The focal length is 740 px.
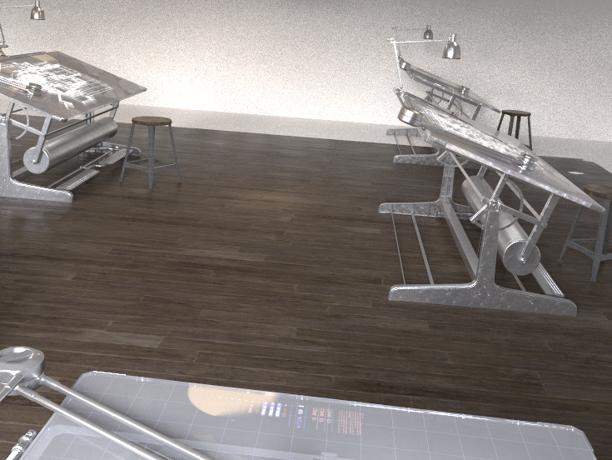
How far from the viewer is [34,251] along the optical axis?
4276mm

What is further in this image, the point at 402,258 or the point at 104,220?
the point at 104,220

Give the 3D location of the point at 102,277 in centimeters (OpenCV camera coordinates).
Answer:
(-108, 25, 395)

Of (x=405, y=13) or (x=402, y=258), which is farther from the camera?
(x=405, y=13)

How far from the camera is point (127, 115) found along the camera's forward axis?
9230 millimetres

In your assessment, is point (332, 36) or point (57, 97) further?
point (332, 36)

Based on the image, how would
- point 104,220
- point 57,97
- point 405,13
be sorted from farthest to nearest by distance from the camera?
point 405,13, point 57,97, point 104,220

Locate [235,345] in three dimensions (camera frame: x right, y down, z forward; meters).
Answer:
(-0.31, 0.51, 3.30)

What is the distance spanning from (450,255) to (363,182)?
6.44 feet

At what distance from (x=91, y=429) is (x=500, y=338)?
2.69m

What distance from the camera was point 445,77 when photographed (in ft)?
32.0

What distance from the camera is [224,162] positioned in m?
6.91

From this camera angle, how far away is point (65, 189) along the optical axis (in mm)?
5340

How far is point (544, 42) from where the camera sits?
9.55 m

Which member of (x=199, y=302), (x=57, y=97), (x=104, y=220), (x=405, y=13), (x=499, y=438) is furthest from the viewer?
(x=405, y=13)

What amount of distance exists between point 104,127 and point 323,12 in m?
4.22

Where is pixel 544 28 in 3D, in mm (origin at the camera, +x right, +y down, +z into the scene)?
(3126, -2637, 9501)

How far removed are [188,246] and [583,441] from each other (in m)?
3.45

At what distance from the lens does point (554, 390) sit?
3111 mm

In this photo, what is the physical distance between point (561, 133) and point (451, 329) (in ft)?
23.2

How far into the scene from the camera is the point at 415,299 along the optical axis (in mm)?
3920

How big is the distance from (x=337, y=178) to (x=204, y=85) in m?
4.09

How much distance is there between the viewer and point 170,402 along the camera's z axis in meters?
1.32
